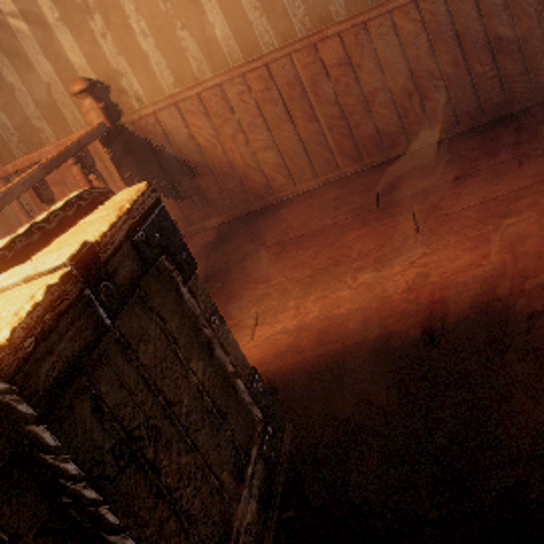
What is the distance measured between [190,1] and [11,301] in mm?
2965

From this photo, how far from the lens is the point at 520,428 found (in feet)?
5.28

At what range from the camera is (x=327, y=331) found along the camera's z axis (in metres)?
2.48

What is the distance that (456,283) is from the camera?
7.69 ft

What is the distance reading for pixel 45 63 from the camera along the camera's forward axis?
403cm

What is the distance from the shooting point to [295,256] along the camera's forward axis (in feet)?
10.7

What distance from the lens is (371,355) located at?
220 cm

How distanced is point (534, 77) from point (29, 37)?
2994 millimetres

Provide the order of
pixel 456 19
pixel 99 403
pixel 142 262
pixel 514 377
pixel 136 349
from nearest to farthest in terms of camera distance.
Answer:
pixel 99 403
pixel 136 349
pixel 142 262
pixel 514 377
pixel 456 19

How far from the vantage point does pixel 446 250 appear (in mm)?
2590

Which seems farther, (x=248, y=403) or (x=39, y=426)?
(x=248, y=403)

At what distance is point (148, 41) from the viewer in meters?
3.86

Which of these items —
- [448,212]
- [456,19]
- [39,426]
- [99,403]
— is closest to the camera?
[39,426]

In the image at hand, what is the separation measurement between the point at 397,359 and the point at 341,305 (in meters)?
0.53

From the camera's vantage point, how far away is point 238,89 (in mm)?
3873

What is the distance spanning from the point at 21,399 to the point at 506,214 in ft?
7.02

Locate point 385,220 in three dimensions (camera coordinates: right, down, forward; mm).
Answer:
(578, -258, 3134)

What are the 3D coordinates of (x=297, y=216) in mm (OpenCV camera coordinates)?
(169, -330, 3761)

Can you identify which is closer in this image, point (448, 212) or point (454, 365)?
point (454, 365)

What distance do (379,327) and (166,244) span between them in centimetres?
97

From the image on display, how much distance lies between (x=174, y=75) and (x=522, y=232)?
94.5 inches

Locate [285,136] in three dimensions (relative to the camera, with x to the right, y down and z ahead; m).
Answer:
(0.10, -0.85, 3.96)

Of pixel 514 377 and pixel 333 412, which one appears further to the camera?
pixel 333 412
